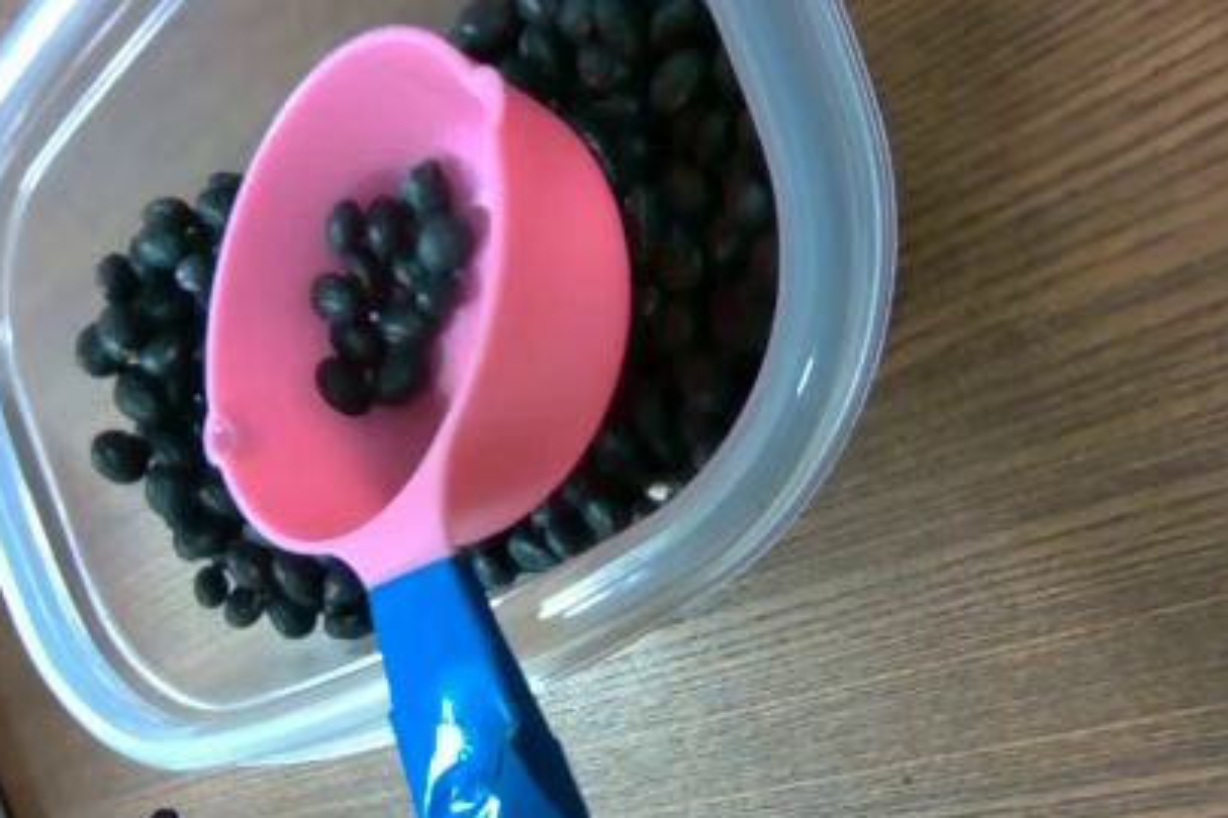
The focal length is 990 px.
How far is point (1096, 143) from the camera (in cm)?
14.8
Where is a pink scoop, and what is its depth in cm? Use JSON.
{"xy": [529, 340], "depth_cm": 12.2}
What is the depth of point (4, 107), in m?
0.153
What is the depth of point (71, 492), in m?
0.176
